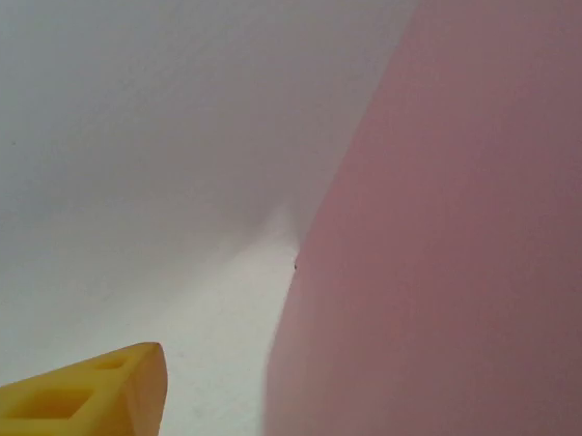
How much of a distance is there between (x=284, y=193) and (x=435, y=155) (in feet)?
0.23

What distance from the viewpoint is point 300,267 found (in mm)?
190

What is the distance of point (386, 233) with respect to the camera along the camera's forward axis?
0.18 metres

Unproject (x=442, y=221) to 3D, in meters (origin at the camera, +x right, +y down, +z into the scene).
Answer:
(0.068, 0.001, 0.184)

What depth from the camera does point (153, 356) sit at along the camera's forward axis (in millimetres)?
82

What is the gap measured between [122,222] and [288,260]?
79mm

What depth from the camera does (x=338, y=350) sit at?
0.640 feet

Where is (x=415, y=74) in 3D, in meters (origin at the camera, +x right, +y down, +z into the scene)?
(0.054, -0.062, 0.176)

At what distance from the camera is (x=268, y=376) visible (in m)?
0.20

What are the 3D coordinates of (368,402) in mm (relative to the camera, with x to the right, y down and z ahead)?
(38, 90, 201)

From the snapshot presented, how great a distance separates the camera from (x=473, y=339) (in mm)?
193

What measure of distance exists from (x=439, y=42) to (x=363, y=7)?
0.04 m

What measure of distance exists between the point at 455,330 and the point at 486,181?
7.0cm

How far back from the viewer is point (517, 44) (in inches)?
6.86

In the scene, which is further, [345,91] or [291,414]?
[291,414]

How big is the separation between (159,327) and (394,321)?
0.366 ft

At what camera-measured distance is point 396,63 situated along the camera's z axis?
0.18 metres

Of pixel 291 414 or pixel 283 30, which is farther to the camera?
pixel 291 414

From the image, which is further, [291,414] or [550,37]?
[291,414]

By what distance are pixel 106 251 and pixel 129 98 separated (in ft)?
0.23

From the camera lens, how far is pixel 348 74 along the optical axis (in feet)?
0.58
